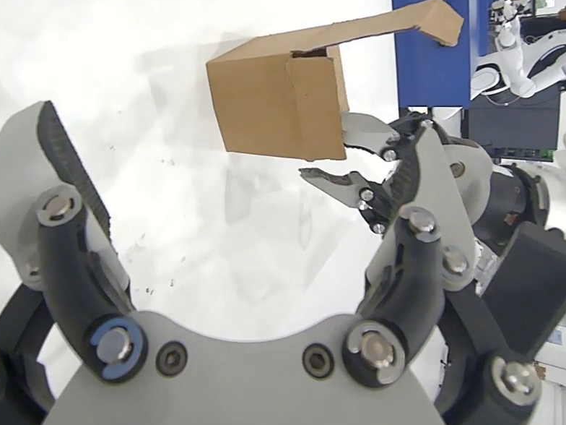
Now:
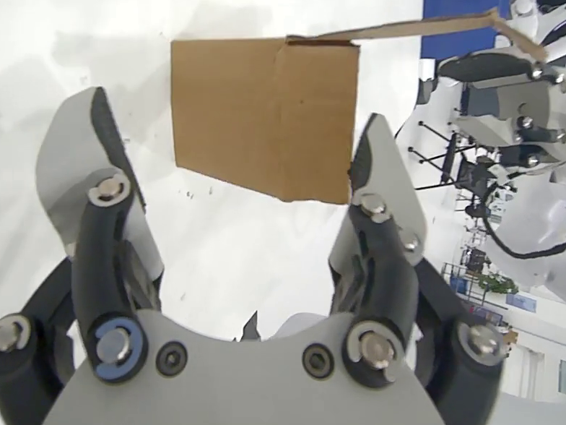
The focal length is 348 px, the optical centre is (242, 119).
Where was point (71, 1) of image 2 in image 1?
hidden
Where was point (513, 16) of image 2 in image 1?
[498, 49]
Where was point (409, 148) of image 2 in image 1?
hidden
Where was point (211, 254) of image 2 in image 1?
hidden
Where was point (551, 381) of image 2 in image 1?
out of view
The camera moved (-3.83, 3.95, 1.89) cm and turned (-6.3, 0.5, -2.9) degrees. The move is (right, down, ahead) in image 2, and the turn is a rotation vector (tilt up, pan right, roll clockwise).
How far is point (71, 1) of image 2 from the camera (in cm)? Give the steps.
Same point in image 1: hidden, so can't triangulate
Depth by eye ≈ 15.6 cm
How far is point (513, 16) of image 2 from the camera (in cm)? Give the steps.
Same point in image 1: (498, 49)
Lens distortion: too large to triangulate
Depth by eye ≈ 188.2 cm
